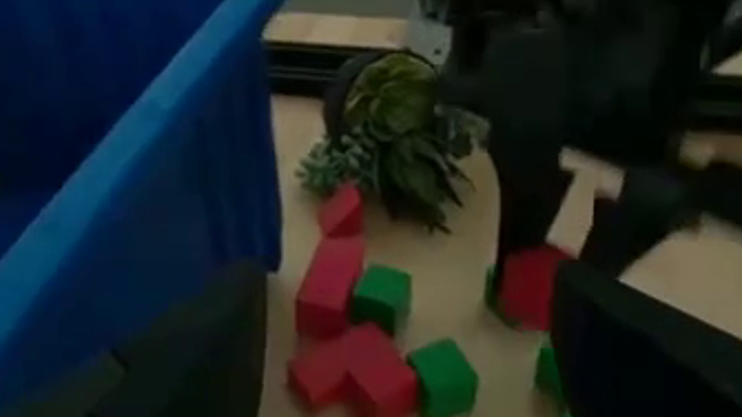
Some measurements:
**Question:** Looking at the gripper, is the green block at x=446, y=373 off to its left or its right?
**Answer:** Right!

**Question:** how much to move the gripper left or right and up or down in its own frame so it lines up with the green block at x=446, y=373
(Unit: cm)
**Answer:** It's 4.2 cm to the right and 18.5 cm down.

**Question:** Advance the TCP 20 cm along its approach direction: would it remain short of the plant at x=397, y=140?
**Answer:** yes

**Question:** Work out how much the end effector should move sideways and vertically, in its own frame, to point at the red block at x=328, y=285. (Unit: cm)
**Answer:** To line the gripper up with the red block at x=328, y=285 in its own frame, it should move 2.5 cm to the left and 16.6 cm down.

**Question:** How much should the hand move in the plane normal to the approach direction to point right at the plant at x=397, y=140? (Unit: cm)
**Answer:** To center the plant at x=397, y=140 on the tool axis, the gripper moves 2.3 cm to the right and 10.6 cm down.

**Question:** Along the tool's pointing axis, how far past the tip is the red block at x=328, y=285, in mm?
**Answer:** 300 mm ahead.

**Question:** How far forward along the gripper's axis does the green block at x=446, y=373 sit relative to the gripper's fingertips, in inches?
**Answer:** 9.3 in.

